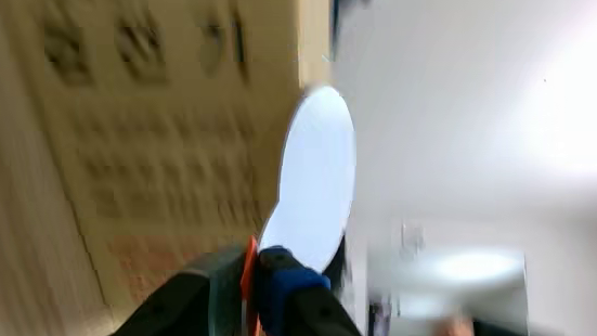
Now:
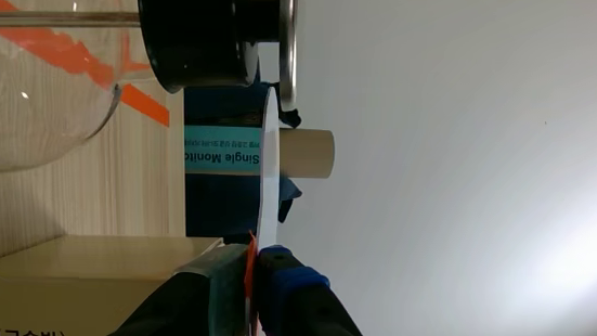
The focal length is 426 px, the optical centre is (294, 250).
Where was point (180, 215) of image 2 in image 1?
out of view
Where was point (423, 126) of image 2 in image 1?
out of view
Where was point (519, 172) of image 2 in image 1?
out of view
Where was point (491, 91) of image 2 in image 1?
out of view
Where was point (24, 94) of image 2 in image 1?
out of view
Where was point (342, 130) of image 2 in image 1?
out of view
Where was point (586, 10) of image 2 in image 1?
out of view
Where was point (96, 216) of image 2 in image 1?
out of view
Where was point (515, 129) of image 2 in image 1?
out of view
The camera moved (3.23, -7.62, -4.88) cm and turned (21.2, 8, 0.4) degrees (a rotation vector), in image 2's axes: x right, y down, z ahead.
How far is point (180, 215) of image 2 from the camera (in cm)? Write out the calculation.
Match in image 1: out of view, so can't triangulate
Depth ≈ 53.7 cm
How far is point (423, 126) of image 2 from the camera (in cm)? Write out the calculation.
Match in image 1: out of view, so can't triangulate
Depth ≈ 108.1 cm
